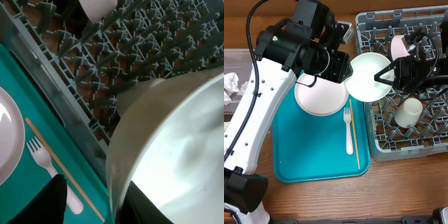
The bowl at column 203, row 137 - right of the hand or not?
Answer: yes
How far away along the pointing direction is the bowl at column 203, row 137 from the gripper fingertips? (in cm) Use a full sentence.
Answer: Only counting the approach direction, the bowl at column 203, row 137 is forward of the fingertip plane by 4.4 cm.
